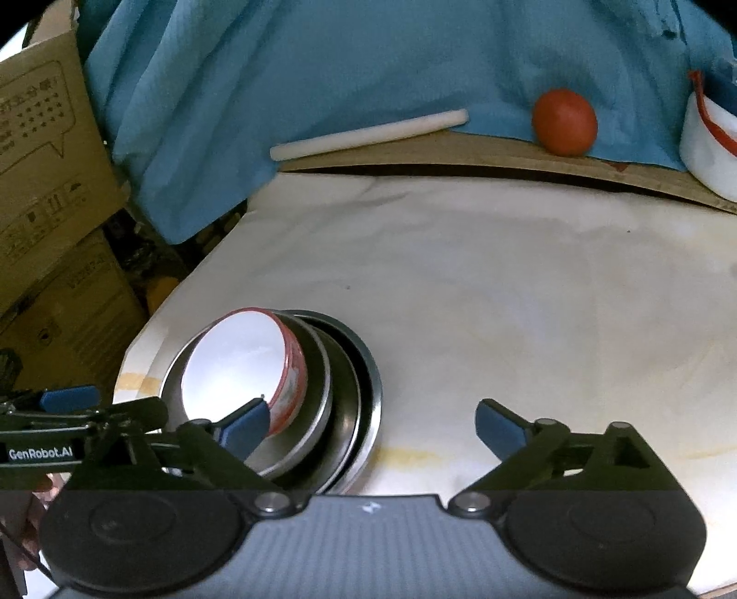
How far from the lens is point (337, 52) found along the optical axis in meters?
0.299

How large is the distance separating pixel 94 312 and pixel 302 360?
0.878 ft

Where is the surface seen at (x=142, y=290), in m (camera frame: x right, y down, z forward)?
(-0.269, -0.023, 0.336)

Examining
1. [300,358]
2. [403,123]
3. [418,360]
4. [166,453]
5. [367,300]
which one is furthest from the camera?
[403,123]

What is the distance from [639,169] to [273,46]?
416 millimetres

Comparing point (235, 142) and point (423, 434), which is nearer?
point (423, 434)

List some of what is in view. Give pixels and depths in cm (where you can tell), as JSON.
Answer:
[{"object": "blue cloth", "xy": [323, 69], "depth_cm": 31.3}, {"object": "orange ball", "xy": [564, 122], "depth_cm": 24.2}, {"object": "red band", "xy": [711, 123]}, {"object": "steel bowl", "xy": [318, 396], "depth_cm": 17.4}, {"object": "steel plate", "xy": [373, 406], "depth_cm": 19.3}, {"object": "white rod", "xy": [369, 134], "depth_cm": 34.1}]

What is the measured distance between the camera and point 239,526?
4.5 cm

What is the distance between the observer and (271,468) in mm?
155

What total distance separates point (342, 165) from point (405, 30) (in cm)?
18.1

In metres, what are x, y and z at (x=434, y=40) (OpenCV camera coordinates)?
(0.075, -0.302, 0.281)

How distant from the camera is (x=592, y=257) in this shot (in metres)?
0.263

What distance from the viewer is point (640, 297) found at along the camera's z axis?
0.222 meters

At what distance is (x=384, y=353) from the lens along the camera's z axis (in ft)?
0.825

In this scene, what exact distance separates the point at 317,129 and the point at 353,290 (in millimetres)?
218

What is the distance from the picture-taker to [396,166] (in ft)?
1.280

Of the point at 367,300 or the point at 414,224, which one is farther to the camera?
the point at 414,224

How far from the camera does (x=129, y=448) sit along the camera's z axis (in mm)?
63
